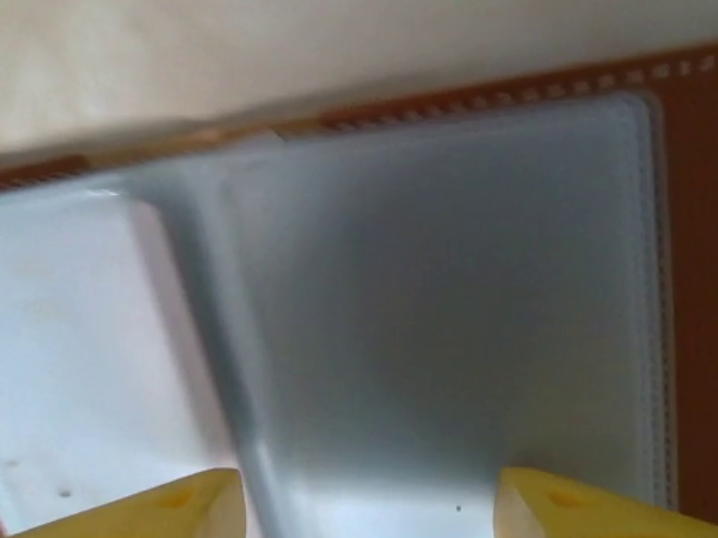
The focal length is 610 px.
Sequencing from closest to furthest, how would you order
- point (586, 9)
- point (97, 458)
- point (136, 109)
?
point (586, 9), point (136, 109), point (97, 458)

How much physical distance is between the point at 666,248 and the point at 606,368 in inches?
0.79

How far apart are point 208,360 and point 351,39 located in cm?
6.0

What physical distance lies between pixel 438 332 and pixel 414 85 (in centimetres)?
3.7

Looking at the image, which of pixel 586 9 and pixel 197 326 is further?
pixel 197 326

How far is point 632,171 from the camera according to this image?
0.08 metres

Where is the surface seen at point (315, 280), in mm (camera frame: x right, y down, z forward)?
(-7, 2, 96)

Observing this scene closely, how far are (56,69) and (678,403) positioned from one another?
11.0 centimetres

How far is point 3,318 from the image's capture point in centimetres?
11.5

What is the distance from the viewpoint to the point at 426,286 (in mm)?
91

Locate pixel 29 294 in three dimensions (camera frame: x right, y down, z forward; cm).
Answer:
(-6.1, 0.5, 11.2)

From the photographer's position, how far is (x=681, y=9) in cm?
7.2

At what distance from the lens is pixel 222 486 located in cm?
8.3

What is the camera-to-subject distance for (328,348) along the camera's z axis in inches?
3.93

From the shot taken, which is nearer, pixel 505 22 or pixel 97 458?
pixel 505 22

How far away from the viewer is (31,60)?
0.10 metres

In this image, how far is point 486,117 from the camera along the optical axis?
0.267ft

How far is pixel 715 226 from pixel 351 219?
0.163 feet

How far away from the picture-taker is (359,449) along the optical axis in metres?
0.11

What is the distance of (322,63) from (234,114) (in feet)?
0.05

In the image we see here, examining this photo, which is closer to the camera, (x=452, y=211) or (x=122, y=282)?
(x=452, y=211)

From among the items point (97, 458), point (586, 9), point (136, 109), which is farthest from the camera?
point (97, 458)

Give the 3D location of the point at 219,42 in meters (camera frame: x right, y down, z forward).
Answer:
(-0.021, -0.033, 0.089)
